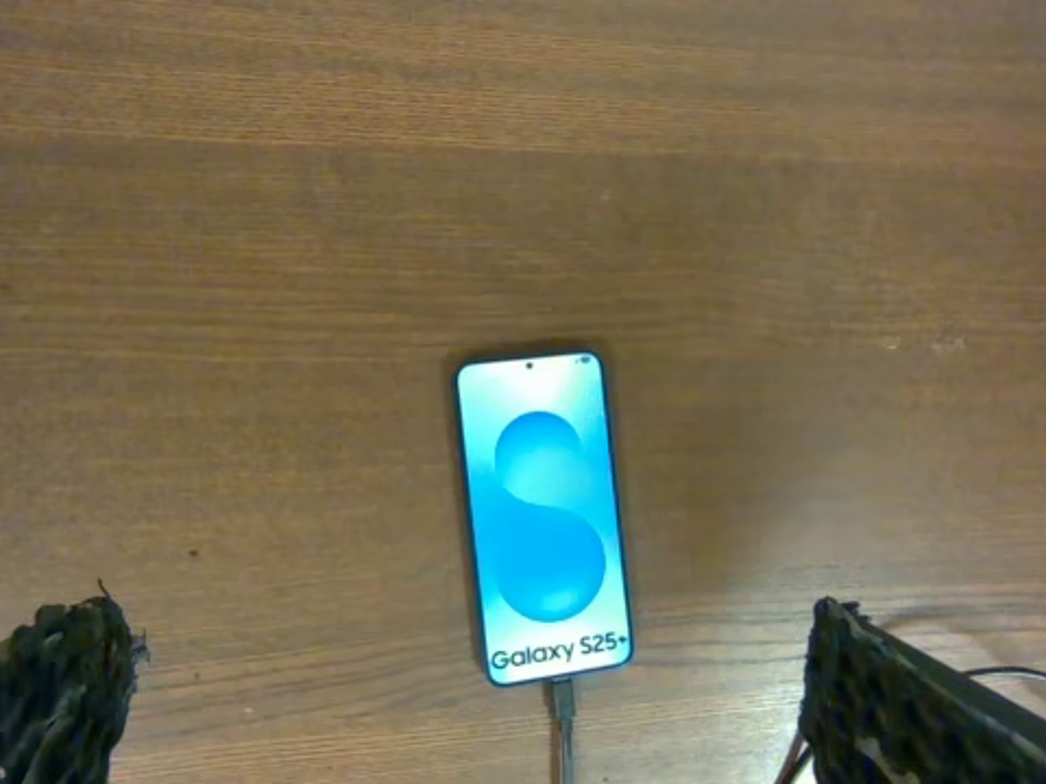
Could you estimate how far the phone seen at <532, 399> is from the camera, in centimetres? approximately 34.7 centimetres
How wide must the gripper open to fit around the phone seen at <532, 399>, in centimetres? approximately 7.4 centimetres
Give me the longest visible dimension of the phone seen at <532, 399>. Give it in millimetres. approximately 157 millimetres
